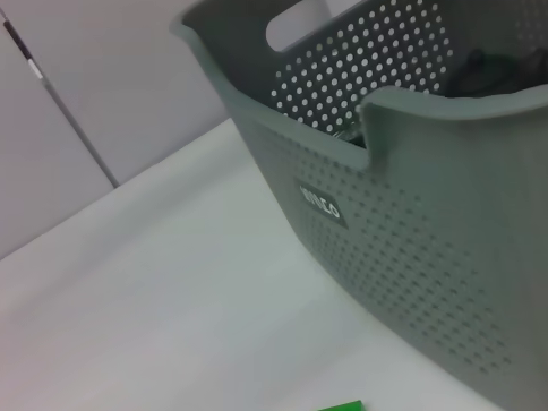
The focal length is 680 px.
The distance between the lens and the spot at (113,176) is 806 mm.
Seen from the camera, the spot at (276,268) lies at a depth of 534 mm.
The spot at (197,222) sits 650 mm from the camera.
